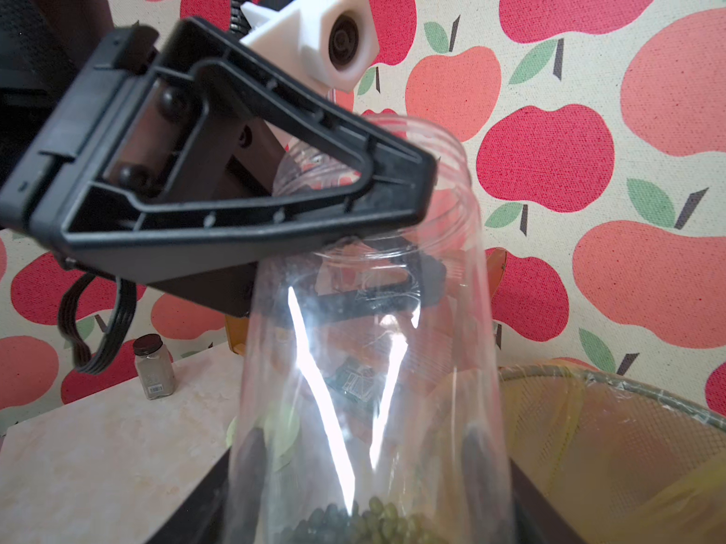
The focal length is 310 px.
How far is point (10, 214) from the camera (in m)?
0.07
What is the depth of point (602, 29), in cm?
37.8
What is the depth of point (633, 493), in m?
0.24
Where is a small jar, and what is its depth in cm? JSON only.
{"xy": [152, 354], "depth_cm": 54.5}
